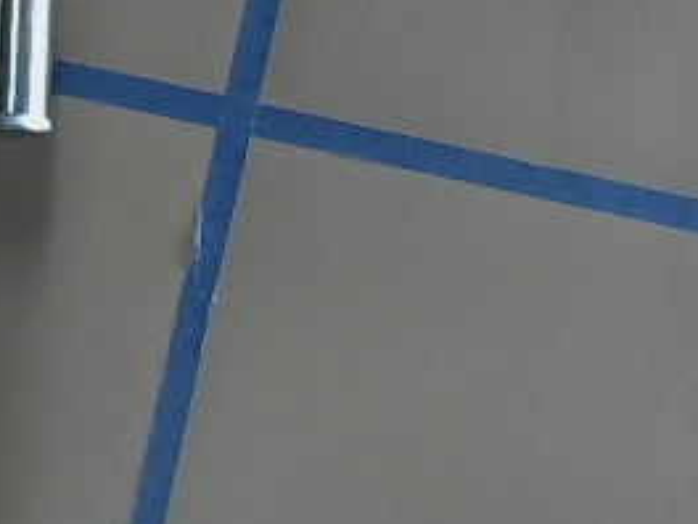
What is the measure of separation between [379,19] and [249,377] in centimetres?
11.2

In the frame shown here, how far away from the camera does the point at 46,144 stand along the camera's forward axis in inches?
13.73

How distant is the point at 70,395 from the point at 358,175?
0.11 m

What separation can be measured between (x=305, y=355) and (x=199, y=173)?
6.2 centimetres

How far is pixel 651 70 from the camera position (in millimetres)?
366

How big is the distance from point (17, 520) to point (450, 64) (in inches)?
7.22

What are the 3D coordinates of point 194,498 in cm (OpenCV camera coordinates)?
(-4.5, 6.9, 36.2)

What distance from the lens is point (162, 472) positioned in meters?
0.36

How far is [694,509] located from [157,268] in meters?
0.18

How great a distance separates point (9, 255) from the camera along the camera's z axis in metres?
0.35

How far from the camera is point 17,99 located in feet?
0.96

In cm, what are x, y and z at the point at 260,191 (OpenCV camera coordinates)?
(-2.6, -2.1, 35.7)

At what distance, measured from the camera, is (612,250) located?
369 mm

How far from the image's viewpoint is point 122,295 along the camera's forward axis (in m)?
0.35

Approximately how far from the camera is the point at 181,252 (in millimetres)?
356

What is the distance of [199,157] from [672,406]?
0.16 metres

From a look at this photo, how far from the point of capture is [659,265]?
14.61 inches

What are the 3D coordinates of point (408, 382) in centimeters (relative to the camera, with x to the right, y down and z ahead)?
(1.7, 3.5, 36.6)
